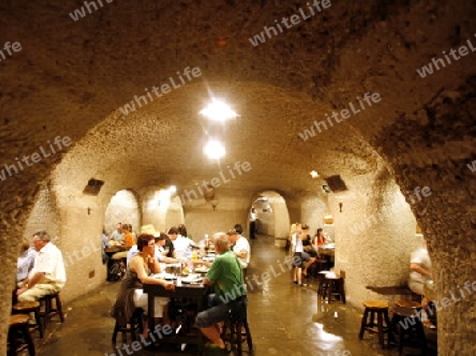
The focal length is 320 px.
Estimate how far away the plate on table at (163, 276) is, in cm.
475.8
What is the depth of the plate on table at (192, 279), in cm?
471.5
